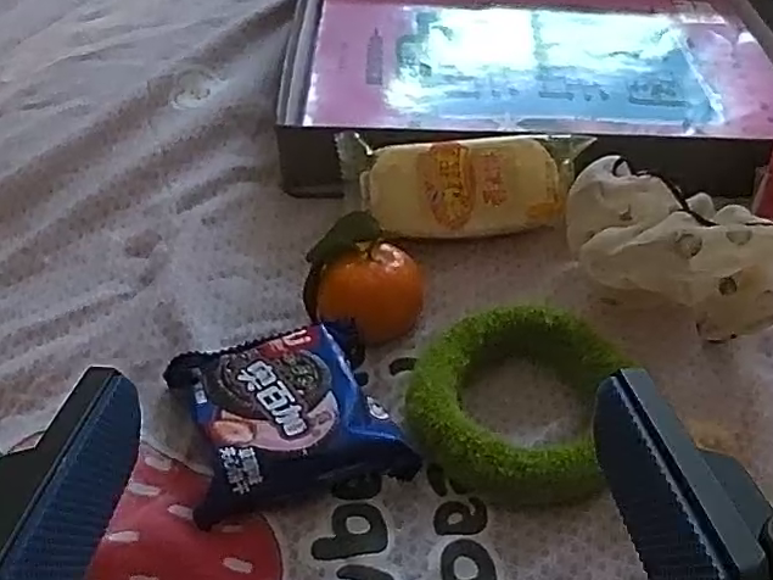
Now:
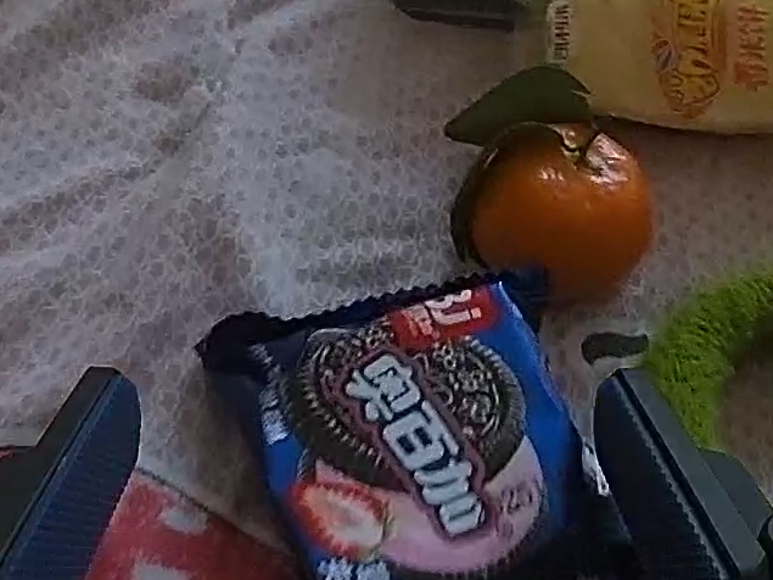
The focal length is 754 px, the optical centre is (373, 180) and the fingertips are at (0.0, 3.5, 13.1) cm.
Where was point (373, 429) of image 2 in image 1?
[251, 394]
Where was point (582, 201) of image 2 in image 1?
[370, 280]
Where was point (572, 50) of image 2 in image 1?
[373, 200]
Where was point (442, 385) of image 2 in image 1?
[287, 373]
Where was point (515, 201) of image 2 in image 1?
[334, 286]
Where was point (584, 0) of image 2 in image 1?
[379, 169]
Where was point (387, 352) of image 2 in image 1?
[259, 360]
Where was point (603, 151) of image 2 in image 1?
[385, 253]
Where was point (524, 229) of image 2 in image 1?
[341, 301]
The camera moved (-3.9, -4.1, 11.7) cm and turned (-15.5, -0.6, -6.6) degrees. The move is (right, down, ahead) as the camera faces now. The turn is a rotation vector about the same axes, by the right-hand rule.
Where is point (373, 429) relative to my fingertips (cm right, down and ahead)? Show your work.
In image 1: (251, 394)
Lens distortion: small
Without the rotation = (251, 394) rotated by (15.5, 0.6, 6.6) degrees = (252, 171)
Disparity in y = 171 - 429 = -258 px
Pixels from centre = 171 - 180 = -9 px
Depth = (focal length · move down - pixels from centre · move ahead) / disparity = (754 · (-4.1) - (-9) · 11.7) / (-258) = (-3091.4 - (-105.3)) / (-258) = -2986.1 / (-258) = 11.6 cm
Right of the camera ≈ 0.0 cm
Down from the camera ≈ 4.0 cm
From the fingertips = (right, down, depth) - fingertips = (0.0, 4.0, 11.6) - (0.0, 3.5, 13.1) = (0.0, 0.5, -1.5) cm
Would the fingertips close on that exact spot? yes
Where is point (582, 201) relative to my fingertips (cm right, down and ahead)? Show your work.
In image 1: (370, 280)
Lens distortion: small
Without the rotation = (370, 280) rotated by (15.5, 0.6, 6.6) degrees = (378, 75)
Disparity in x = 378 - 582 = -204 px
Pixels from centre = 378 - 373 = 5 px
Depth = (focal length · move right - pixels from centre · move ahead) / disparity = (754 · (-3.9) - 5 · 11.7) / (-204) = (-2940.6 - 58.5) / (-204) = -2999.1 / (-204) = 14.7 cm
Right of the camera = (x - centre x) · depth / focal length = (582 - 373) · 14.7 / 754 = 4.1 cm
Down from the camera = (y - centre y) · depth / focal length = (201 - 180) · 14.7 / 754 = 0.4 cm
From the fingertips = (right, down, depth) - fingertips = (4.1, 0.4, 14.7) - (0.0, 3.5, 13.1) = (4.1, -3.1, 1.6) cm
Would the fingertips close on that exact spot? no
